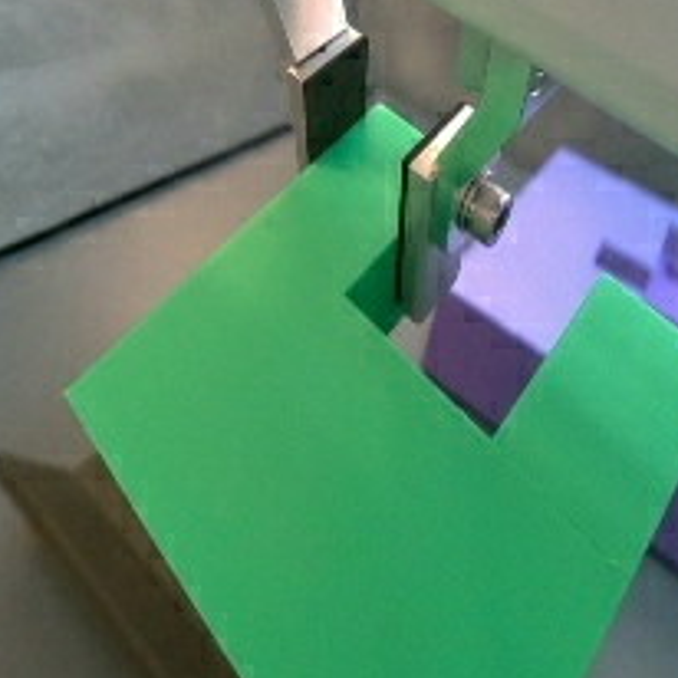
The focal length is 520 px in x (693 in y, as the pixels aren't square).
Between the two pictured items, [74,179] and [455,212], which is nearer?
[455,212]

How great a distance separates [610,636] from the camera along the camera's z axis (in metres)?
0.234

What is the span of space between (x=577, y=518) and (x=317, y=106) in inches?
3.65

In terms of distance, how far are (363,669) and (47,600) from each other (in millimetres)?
178

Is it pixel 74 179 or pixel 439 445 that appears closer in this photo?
pixel 439 445

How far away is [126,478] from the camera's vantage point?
0.101 m

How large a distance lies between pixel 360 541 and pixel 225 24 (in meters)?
0.463

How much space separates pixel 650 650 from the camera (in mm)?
234

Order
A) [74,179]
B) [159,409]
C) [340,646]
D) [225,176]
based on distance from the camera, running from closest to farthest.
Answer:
[340,646], [159,409], [74,179], [225,176]

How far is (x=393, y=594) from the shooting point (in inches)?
3.49

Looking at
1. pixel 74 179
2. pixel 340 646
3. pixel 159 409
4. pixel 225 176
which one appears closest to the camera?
pixel 340 646

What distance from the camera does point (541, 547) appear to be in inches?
3.56

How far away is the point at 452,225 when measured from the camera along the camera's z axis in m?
0.118

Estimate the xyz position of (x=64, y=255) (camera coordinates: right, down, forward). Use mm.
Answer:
(-181, -41, 340)

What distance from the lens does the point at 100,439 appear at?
0.345 feet

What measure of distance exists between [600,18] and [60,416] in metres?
0.271

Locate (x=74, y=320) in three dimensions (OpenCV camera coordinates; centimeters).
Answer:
(-15.6, -0.8, 30.5)

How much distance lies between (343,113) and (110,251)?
0.866 ft

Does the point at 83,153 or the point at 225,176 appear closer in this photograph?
the point at 83,153

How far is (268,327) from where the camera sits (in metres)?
0.115

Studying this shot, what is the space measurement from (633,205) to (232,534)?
40.9 cm

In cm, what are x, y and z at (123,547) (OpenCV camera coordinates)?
(-8.9, 6.5, 21.1)

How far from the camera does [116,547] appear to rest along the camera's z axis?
0.678ft
